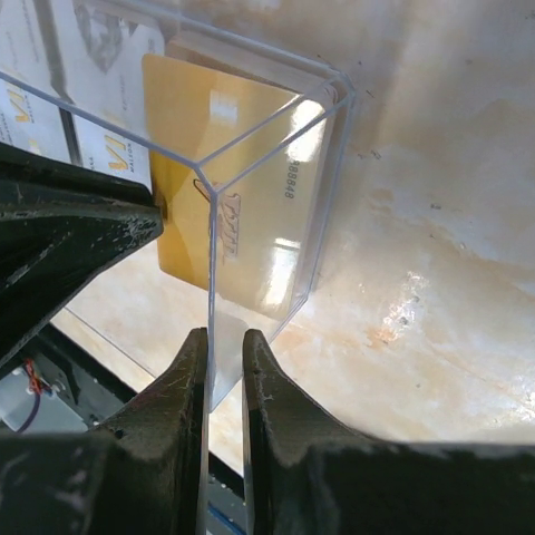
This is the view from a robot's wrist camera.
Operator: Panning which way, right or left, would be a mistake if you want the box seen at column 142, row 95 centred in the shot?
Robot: right
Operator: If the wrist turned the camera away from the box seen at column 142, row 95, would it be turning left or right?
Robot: right
